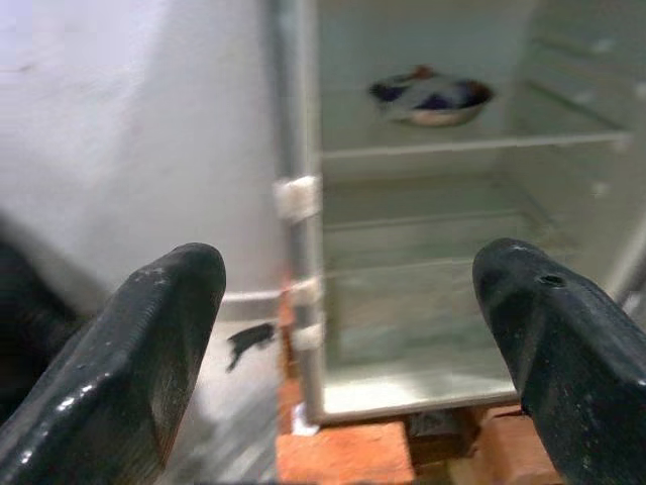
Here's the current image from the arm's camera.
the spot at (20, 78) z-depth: 71.9 centimetres
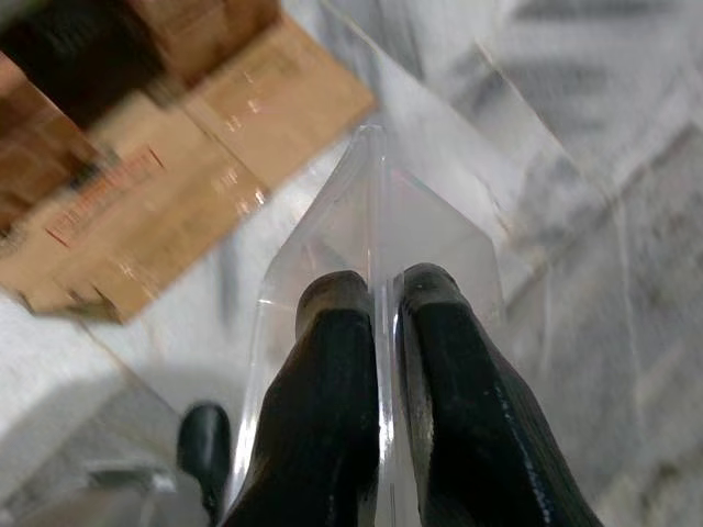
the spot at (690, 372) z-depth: 77.1 centimetres
